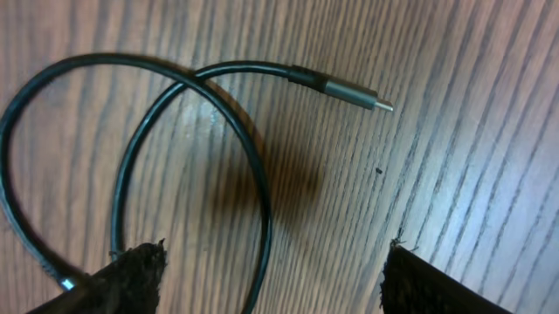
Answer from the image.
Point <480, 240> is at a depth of 13cm.
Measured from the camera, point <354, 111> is 12cm away.
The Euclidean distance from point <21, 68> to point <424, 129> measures 18cm.
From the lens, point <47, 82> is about 13cm away.
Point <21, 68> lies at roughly 13cm from the camera.
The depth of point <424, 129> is 12cm.
